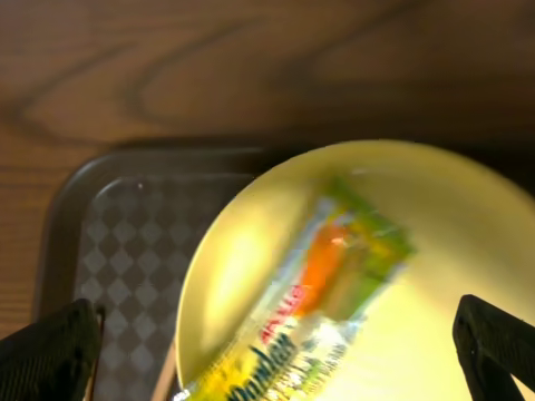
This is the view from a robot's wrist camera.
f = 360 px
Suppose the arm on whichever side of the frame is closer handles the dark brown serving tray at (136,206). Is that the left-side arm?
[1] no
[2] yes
2
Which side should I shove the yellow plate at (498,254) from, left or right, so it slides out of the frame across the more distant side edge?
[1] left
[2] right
2
